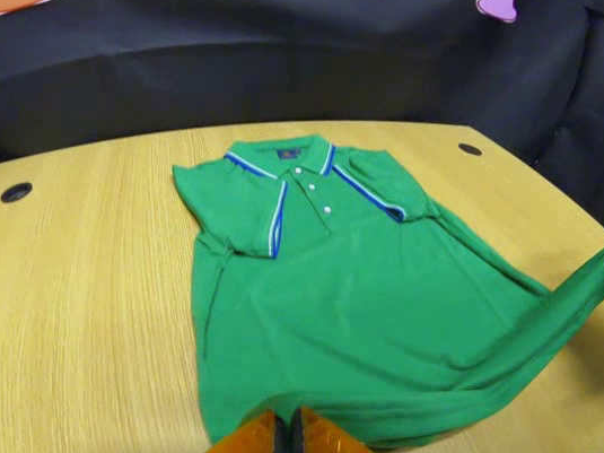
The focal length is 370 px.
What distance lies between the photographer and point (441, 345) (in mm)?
279

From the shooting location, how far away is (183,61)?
530 mm

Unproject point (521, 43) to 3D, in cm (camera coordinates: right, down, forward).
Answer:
(54.4, -54.7, 67.5)

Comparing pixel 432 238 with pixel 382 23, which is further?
pixel 382 23

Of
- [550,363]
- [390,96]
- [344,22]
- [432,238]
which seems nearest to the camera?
[550,363]

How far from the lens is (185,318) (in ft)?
0.924

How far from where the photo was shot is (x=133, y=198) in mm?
424

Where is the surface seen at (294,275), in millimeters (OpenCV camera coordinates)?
(-7, 51, 331)

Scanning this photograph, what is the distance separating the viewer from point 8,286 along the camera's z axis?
0.278m

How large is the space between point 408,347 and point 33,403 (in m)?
0.313

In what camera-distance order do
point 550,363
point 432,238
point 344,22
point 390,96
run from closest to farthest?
point 550,363, point 432,238, point 344,22, point 390,96

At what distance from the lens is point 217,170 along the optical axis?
0.484 metres

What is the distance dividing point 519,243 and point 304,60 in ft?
1.629

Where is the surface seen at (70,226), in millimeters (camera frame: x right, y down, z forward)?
(-274, -9, 367)

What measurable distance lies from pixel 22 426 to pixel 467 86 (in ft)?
3.281

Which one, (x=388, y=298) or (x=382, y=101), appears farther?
(x=382, y=101)

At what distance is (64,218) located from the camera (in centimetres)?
37.8

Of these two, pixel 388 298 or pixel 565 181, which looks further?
pixel 565 181

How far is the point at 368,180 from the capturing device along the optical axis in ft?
1.616

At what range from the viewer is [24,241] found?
336mm

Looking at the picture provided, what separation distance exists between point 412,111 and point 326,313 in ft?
2.097

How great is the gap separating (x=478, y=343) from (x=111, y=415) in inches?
12.30

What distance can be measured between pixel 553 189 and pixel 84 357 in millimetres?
828
